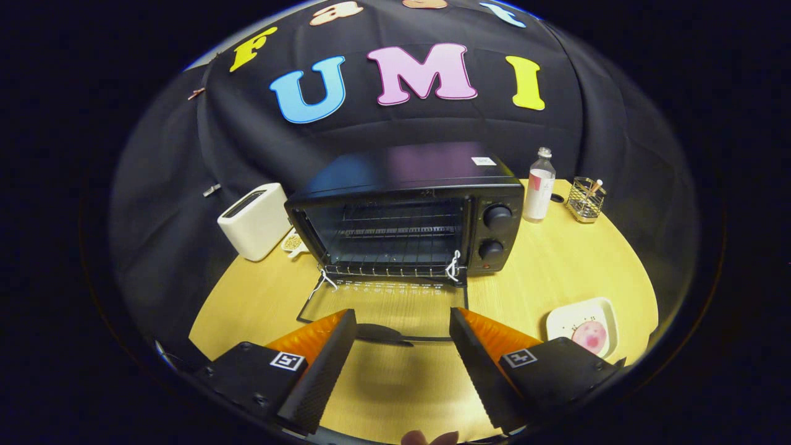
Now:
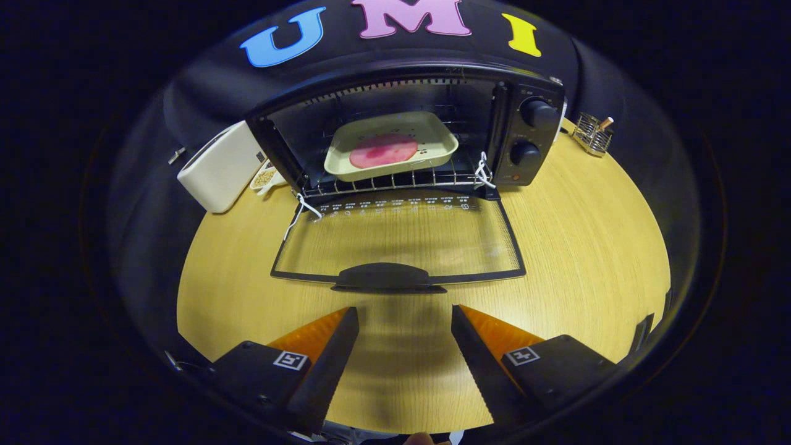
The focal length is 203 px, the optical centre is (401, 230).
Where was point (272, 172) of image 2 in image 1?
[301, 240]
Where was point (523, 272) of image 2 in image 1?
hidden
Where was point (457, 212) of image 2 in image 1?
[436, 293]
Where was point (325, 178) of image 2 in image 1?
[342, 258]
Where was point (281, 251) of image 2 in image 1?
[305, 306]
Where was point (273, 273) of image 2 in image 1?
[298, 319]
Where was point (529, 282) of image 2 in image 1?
hidden
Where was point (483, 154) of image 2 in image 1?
[457, 252]
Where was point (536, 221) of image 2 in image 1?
[503, 300]
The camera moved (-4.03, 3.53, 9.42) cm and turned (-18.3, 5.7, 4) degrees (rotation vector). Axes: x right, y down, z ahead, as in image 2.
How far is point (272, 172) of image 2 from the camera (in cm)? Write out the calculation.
Same point in image 1: (301, 240)
Lens distortion: too large to triangulate
Depth: about 31.8 cm
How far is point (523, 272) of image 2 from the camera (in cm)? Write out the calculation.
Same point in image 1: hidden, so can't triangulate
Depth: about 19.1 cm
